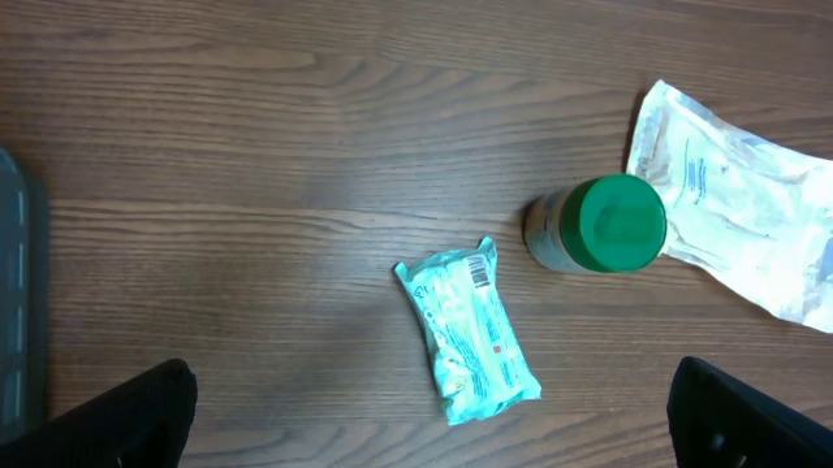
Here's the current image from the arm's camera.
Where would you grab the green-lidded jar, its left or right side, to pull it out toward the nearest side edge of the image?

Right.

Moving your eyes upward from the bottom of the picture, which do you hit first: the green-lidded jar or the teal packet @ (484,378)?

The teal packet.

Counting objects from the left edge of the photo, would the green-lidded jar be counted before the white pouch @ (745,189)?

Yes.

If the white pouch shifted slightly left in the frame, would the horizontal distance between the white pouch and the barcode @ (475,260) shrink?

Yes.

